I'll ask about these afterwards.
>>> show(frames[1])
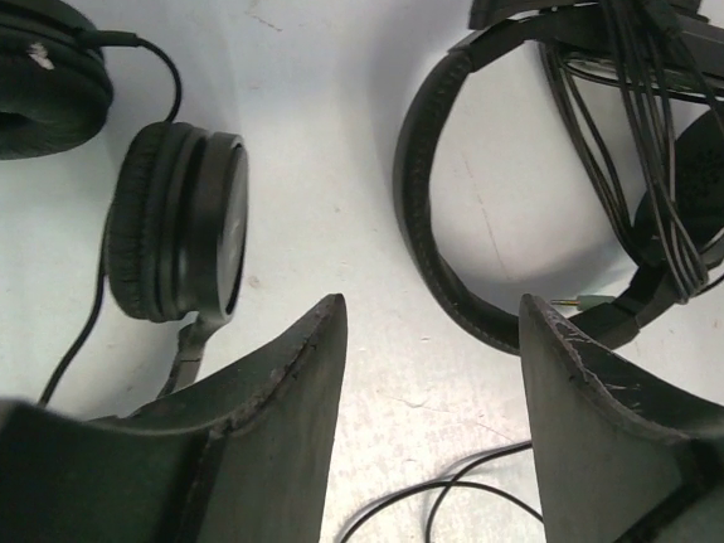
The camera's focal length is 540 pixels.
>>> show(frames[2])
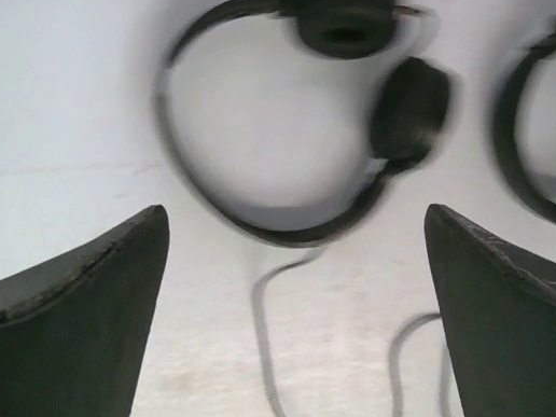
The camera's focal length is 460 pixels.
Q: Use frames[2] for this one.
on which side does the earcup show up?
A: right
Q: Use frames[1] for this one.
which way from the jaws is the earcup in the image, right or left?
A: left
